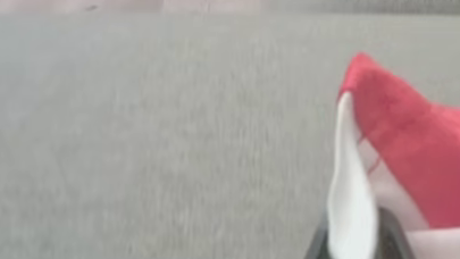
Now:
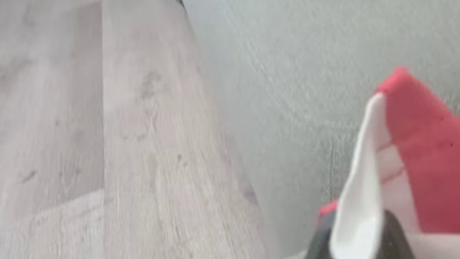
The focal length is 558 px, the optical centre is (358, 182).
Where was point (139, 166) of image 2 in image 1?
[185, 30]
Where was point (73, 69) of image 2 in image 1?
out of view
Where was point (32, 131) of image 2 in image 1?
out of view
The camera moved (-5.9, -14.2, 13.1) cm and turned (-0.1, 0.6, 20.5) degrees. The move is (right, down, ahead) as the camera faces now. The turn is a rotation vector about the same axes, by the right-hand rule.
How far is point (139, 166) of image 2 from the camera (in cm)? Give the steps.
Same point in image 1: (185, 30)
Lens distortion: small
Corrected for the turn = (185, 30) rotated by (0.1, -0.6, -20.5) degrees = (136, 100)
Parallax in y = 100 - 166 = -66 px
Pixels from centre = 100 - 182 = -82 px
Depth = (focal length * move down - pixels from centre * move ahead) / parallax = (558 * (-14.2) - (-82) * 13.1) / (-66) = (-7923.6 - (-1074.2)) / (-66) = -6849.4 / (-66) = 103.8 cm
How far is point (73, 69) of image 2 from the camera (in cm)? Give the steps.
Same point in image 1: out of view, so can't triangulate
Estimated depth ~ 146.4 cm
